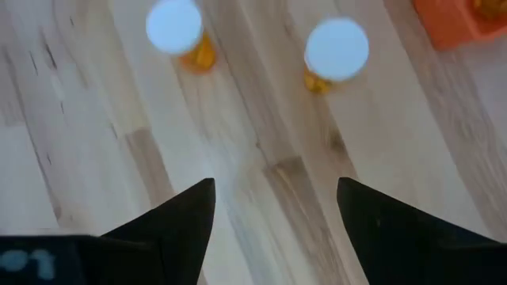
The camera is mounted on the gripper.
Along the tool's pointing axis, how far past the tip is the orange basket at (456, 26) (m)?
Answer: Around 0.125 meters to go.
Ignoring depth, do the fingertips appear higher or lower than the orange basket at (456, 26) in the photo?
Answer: The fingertips are lower in the photo.
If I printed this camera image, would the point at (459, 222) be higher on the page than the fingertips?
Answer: No.
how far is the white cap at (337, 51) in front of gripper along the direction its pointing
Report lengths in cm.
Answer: 10.2 centimeters along the approach axis.
